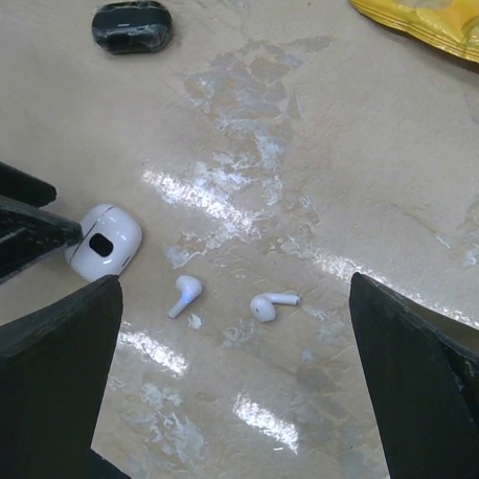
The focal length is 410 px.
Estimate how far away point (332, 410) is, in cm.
25.0
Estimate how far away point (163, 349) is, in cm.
27.8
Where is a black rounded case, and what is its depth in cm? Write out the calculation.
Location: (133, 26)
Endpoints: (92, 30), (172, 25)
Span in pixels = sqrt((172 - 92)^2 + (30 - 25)^2) = 80 px
Actual span: about 6.4 cm
Depth = focal length * actual span / span in pixels = 410 * 6.4 / 80 = 32.8 cm
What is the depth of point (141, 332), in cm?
28.4
